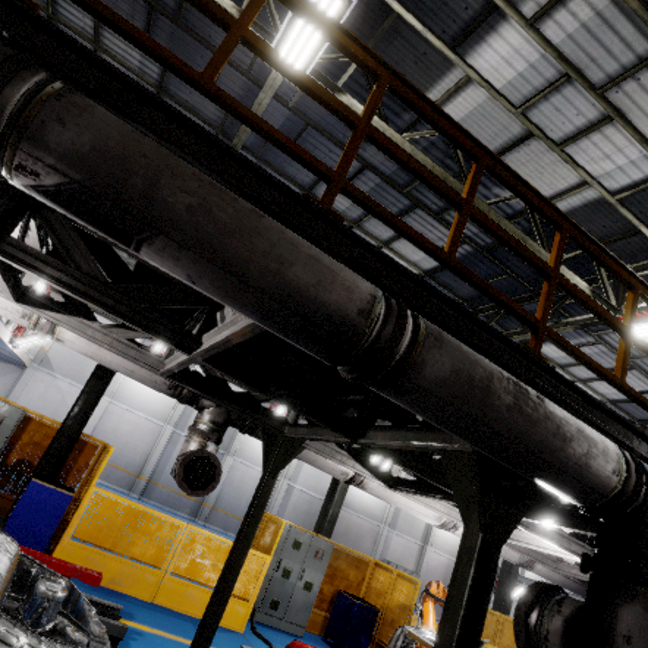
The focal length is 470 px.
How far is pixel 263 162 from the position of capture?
10682 mm

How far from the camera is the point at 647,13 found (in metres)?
5.81

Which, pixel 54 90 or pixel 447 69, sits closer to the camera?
pixel 54 90

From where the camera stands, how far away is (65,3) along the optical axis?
874 cm

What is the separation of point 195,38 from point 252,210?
7880mm

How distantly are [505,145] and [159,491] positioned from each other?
973 inches

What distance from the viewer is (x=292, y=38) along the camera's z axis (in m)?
6.02

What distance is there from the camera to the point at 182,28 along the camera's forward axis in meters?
8.23

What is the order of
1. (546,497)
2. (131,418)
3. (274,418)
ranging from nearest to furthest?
1. (546,497)
2. (274,418)
3. (131,418)

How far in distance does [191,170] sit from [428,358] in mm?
1490

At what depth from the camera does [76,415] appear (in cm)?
977

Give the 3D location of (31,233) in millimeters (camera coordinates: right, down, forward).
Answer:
(-3162, -966, 4890)

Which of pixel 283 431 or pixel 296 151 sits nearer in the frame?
pixel 296 151

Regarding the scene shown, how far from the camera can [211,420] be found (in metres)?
6.50

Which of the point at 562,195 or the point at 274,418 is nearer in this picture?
the point at 274,418

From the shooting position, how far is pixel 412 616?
36.9ft

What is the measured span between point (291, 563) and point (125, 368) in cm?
761

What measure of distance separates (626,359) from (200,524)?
26.2 meters

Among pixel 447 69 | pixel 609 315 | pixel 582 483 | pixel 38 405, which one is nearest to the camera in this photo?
pixel 582 483

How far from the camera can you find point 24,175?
186cm

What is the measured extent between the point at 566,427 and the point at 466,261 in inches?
352

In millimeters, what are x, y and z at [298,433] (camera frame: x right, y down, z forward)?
(-378, 1534, 6523)

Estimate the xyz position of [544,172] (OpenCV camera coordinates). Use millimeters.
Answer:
(3773, -2605, 8369)
